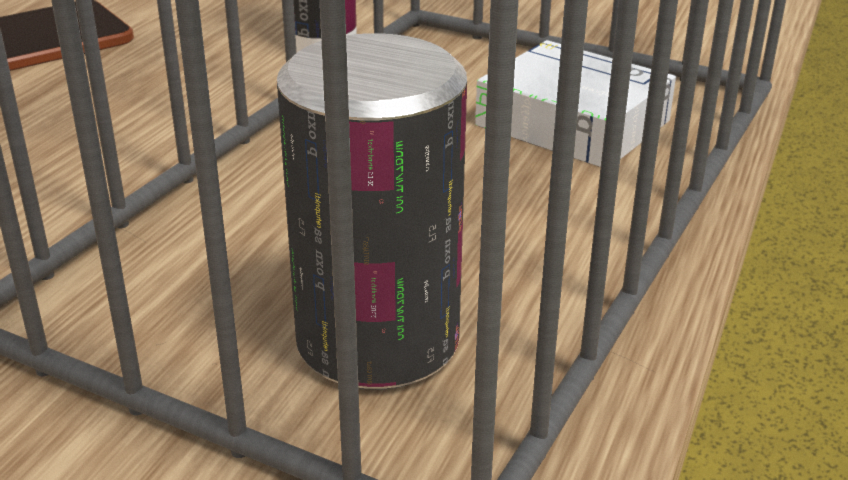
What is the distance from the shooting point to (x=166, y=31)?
500mm

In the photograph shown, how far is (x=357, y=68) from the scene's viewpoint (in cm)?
36.6

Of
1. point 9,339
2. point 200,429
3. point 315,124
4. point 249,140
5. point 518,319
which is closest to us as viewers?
point 315,124

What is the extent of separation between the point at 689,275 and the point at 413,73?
0.183 m

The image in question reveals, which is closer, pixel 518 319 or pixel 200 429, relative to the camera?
pixel 200 429

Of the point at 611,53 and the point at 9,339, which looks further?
the point at 611,53

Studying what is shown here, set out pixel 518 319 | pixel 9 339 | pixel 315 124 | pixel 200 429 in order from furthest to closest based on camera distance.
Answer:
pixel 518 319
pixel 9 339
pixel 200 429
pixel 315 124

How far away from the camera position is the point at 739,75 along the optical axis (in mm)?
534

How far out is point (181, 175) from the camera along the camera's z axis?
53.4 cm

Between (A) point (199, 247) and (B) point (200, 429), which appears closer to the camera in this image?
(B) point (200, 429)

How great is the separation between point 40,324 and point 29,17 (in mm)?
377

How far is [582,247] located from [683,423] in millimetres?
121

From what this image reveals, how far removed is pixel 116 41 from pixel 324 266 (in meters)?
0.378

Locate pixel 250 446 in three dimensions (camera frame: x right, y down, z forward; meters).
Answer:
(-0.060, 0.072, 0.371)

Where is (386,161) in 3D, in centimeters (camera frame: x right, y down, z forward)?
(-1.2, -2.6, 35.3)

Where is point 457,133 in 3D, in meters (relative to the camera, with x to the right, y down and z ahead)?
(0.012, -0.037, 0.367)

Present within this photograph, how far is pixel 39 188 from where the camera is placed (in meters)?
0.539

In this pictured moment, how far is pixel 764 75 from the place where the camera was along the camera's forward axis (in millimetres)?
627

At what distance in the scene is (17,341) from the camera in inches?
16.40

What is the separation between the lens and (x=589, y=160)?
563mm

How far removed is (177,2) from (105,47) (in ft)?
1.403

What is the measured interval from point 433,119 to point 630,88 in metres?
0.253

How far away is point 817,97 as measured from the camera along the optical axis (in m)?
2.525
